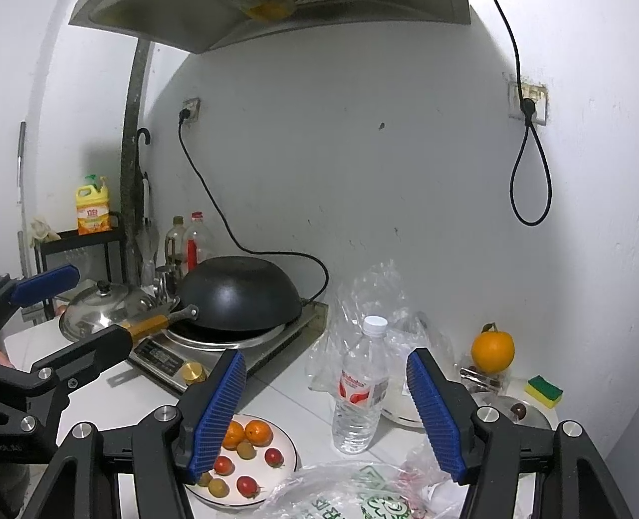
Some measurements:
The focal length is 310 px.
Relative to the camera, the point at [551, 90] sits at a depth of 0.454 meters.
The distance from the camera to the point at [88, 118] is 0.900 meters.
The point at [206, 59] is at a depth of 0.856 meters.
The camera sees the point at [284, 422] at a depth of 0.477 meters.
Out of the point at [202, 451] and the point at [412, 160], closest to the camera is the point at [202, 451].
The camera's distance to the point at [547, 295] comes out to 0.545 meters.
